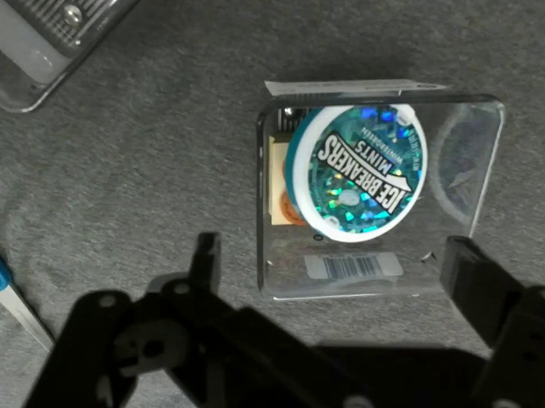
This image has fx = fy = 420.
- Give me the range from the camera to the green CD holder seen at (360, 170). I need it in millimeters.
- approx. 198 mm
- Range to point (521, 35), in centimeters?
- approx. 23.2 cm
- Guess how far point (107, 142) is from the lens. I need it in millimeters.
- approx. 241 mm
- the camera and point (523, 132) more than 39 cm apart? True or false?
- false
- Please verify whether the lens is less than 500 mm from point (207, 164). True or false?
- true
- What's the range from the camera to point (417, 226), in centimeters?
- approx. 22.7 cm
